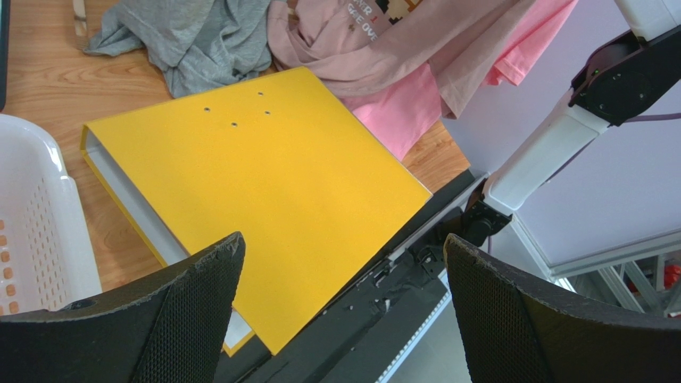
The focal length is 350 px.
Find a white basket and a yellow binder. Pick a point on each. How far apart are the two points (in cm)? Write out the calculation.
White basket: at (48, 273), depth ≈ 27.8 cm
Yellow binder: at (249, 157), depth ≈ 39.3 cm
Difference in the image plane ≈ 16.9 cm
Depth difference = 39.3 - 27.8 = 11.5 cm
Distance = √(difference in the image plane² + depth difference²) = √(16.9² + 11.5²) = 20.4 cm
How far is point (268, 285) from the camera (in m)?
0.323
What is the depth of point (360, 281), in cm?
52.5
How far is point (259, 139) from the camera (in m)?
0.415
